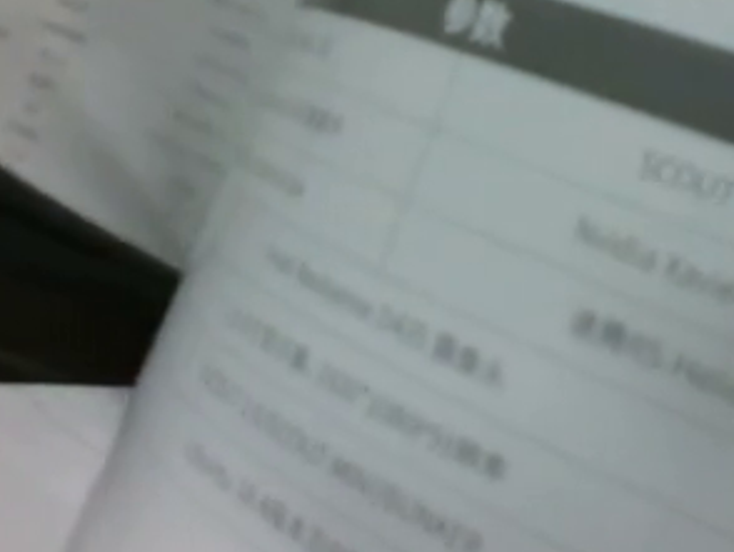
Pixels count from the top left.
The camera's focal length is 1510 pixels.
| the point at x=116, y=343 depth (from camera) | 27.7 cm |
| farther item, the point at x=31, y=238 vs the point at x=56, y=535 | the point at x=56, y=535 |
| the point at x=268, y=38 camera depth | 29.5 cm |
